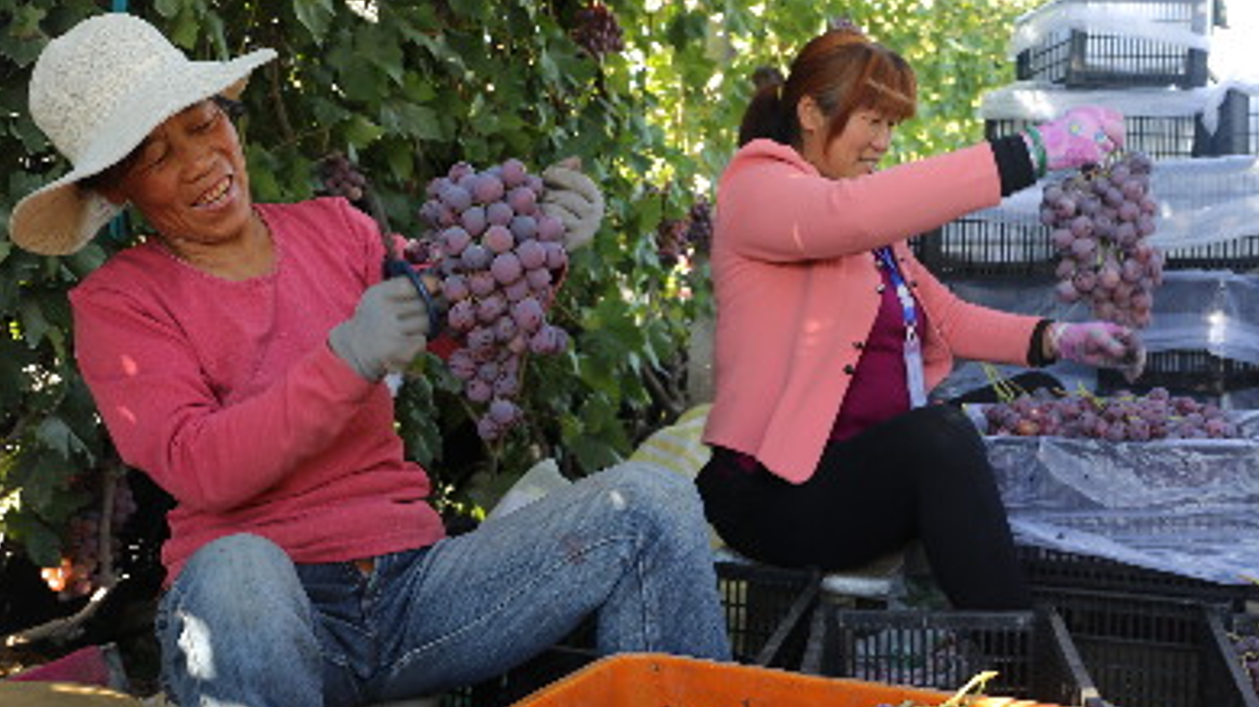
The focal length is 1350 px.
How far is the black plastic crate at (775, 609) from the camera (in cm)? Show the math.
Opposite edges: (768, 568), (768, 667)
True size ~ 19.4 cm
Size in the image = 667 - 568 = 99 px
Depth = focal length * true size / size in the image = 1350 * 19.4 / 99 = 264.5 cm
